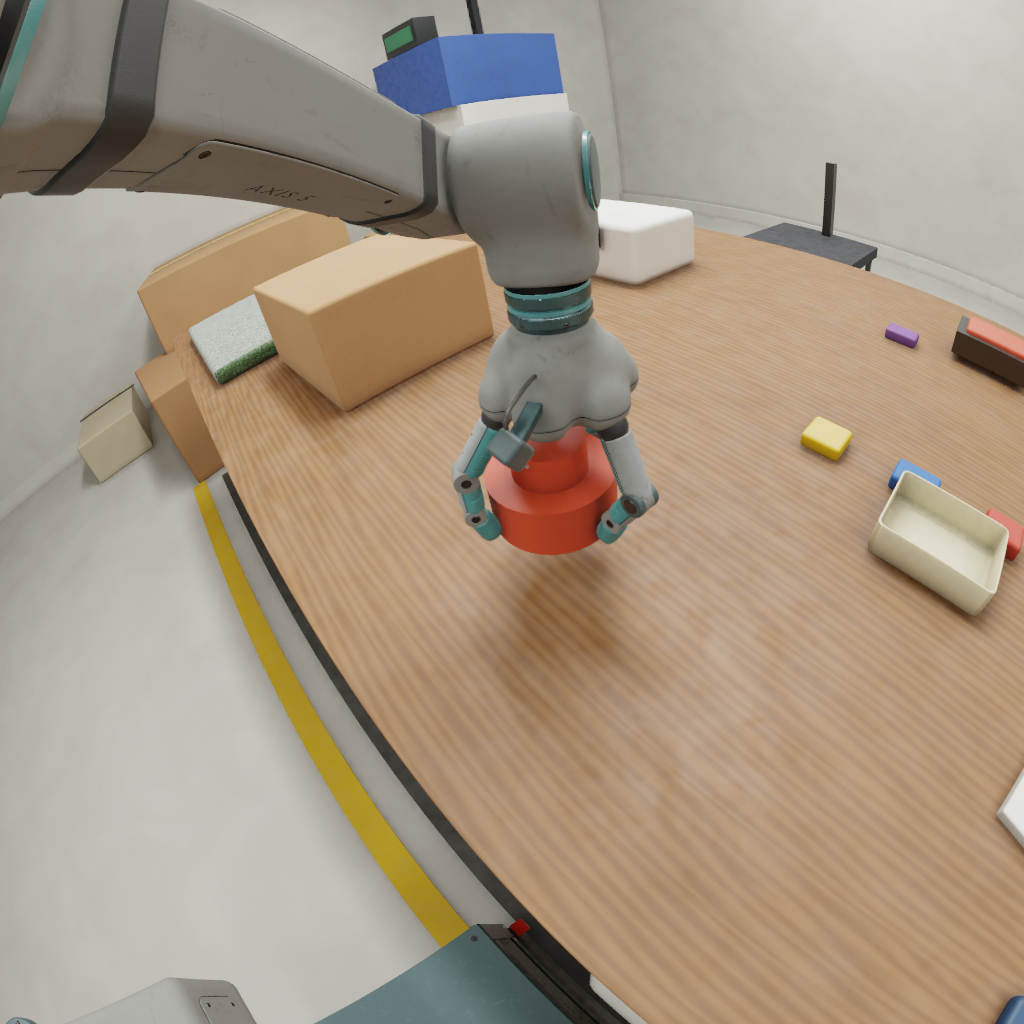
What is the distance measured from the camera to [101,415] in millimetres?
2585

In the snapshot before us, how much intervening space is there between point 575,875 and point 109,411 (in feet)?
11.97

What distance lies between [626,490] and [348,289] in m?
0.63

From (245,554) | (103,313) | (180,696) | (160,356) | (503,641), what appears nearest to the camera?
(503,641)

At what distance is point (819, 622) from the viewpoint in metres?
0.43

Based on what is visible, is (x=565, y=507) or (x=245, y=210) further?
(x=245, y=210)

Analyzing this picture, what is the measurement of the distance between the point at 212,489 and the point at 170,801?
4.985 feet

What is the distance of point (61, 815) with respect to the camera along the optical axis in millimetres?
1027

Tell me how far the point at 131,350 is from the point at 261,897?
3.65 m

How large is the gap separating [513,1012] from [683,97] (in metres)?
6.20

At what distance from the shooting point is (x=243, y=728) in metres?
1.27

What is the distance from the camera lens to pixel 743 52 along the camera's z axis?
2.99 meters

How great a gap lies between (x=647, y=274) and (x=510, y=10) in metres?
4.66

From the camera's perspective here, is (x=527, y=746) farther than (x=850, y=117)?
No

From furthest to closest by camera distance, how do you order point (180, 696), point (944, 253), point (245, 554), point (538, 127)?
point (944, 253), point (245, 554), point (180, 696), point (538, 127)

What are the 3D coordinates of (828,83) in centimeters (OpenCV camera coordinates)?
(269.8, -365.3, 265.0)

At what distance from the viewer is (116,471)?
2557 millimetres

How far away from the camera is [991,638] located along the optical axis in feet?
1.17

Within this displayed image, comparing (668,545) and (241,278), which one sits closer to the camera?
(668,545)

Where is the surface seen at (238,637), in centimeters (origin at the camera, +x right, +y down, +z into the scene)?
(-92.1, 42.2, 151.6)

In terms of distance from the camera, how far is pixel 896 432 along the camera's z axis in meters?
0.60

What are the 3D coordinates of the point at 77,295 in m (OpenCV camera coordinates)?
(-3.033, -1.511, 2.423)

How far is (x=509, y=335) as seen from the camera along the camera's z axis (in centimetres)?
34.3
